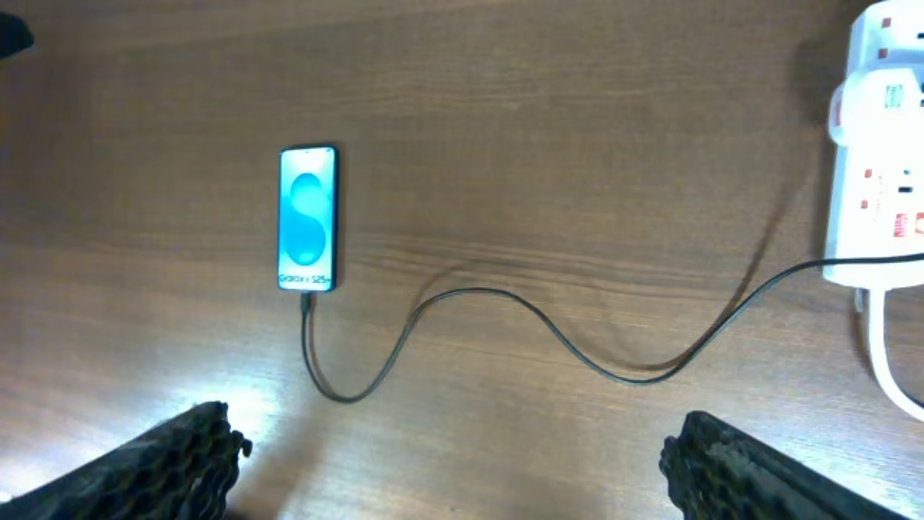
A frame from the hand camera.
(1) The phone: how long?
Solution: Probably 6 inches.
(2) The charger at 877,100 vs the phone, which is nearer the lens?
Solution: The charger is closer to the camera.
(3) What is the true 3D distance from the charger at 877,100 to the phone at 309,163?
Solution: Roughly 19 inches in a straight line.
